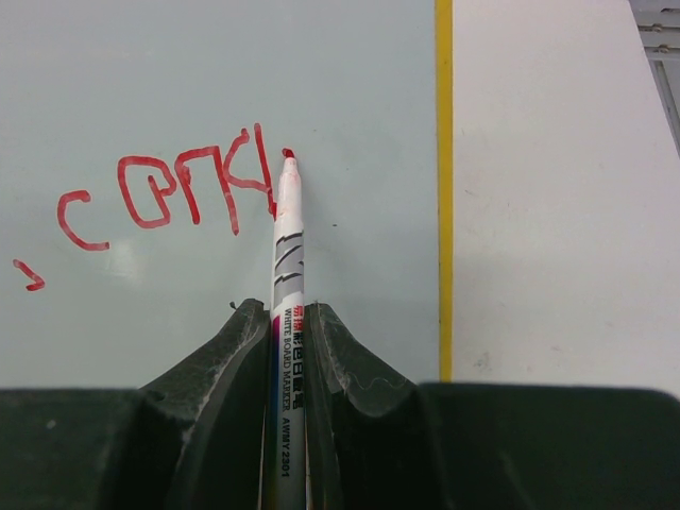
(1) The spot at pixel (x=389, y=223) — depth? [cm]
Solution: approximately 19.2 cm
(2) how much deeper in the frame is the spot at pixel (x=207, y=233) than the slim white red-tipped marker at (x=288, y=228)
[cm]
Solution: approximately 3.3 cm
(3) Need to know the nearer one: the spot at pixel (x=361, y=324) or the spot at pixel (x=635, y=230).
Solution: the spot at pixel (x=361, y=324)
